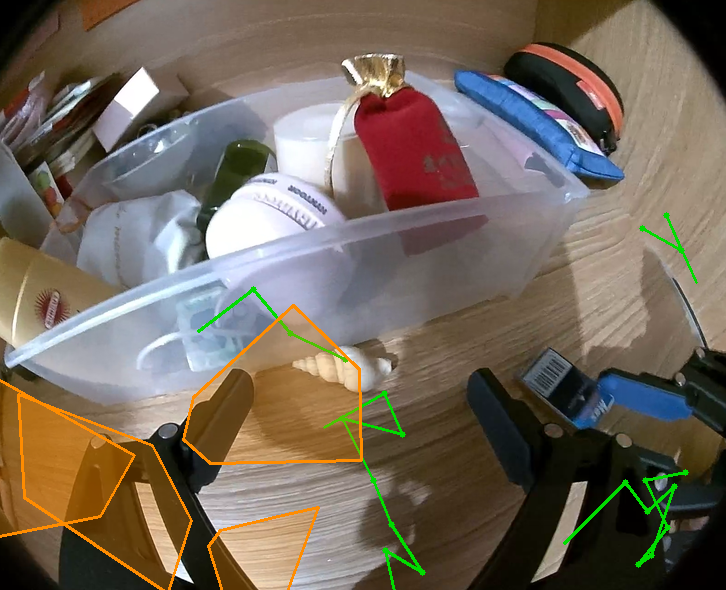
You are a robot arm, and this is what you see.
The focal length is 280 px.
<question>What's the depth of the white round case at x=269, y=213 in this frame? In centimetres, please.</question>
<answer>8.5 centimeters</answer>
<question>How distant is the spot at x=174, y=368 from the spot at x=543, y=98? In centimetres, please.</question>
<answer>36.1 centimeters</answer>
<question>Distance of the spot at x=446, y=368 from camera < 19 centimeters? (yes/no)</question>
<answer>yes</answer>
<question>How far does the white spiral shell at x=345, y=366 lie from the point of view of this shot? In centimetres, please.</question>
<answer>11.1 centimeters</answer>
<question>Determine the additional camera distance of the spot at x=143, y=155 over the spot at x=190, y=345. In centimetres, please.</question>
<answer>5.7 centimeters</answer>
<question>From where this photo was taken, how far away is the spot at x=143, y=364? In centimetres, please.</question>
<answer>8.4 centimeters</answer>
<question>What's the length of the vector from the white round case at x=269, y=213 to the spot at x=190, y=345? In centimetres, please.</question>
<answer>5.3 centimeters</answer>
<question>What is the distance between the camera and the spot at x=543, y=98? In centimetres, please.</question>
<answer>19.0 centimeters</answer>
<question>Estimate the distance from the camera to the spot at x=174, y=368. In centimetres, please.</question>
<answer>9.4 centimeters</answer>
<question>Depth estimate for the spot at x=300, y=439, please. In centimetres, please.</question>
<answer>10.4 centimeters</answer>
